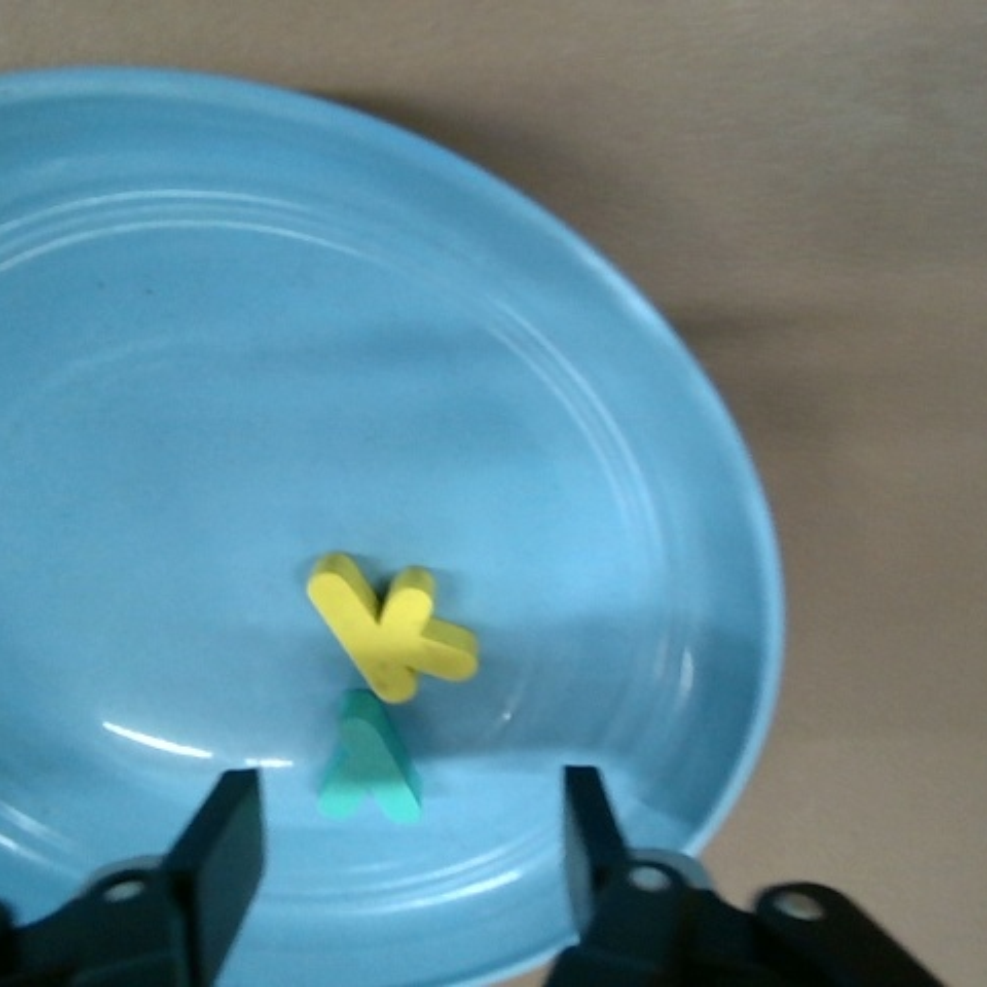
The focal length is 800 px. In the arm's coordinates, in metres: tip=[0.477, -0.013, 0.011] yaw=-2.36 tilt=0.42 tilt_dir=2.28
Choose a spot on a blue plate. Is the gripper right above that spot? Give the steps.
Blue plate: pixel (110, 412)
Going straight down, the gripper lands at: (416, 768)
Offset right in the image ≈ -0.052 m
Offset up in the image ≈ 0.081 m
Image right, in the arm's axes = (cos(yaw), sin(yaw)) = (cos(-2.36), sin(-2.36)) = (-0.710, -0.704)
Image up, in the arm's axes = (-sin(yaw), cos(yaw)) = (0.704, -0.710)
Move = offset right * image right + offset up * image up = -0.052 * (-0.710, -0.704) + 0.081 * (0.704, -0.710) = (0.094, -0.021) m
Target = tip + move = (0.477, -0.013) + (0.094, -0.021) = (0.571, -0.034) m
Length of the move = sqrt(0.094^2 + (-0.021)^2) = 0.096 m
Lined up (within 0.02 m)? 0.096 >= 0.02, so no
